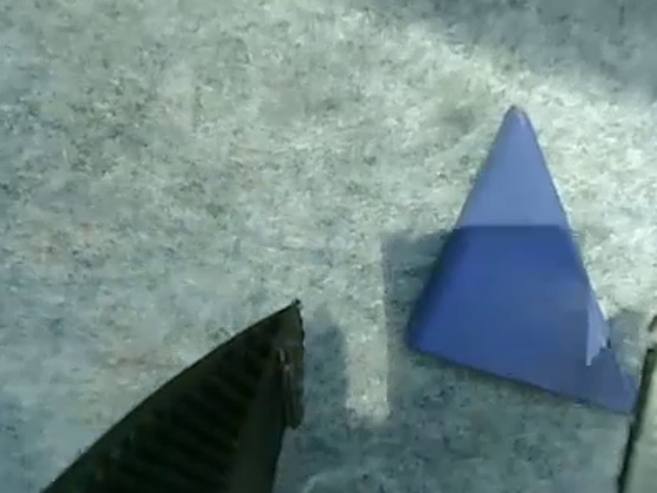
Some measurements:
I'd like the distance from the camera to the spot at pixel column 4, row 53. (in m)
That's 0.13 m.

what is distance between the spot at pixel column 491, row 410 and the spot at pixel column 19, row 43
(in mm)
Roughly 111 mm in a straight line.

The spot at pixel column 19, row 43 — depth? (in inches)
Approximately 5 in.

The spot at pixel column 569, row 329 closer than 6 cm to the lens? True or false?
false

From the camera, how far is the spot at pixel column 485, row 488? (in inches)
It's 6 in away.

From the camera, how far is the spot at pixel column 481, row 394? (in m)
0.15 m.

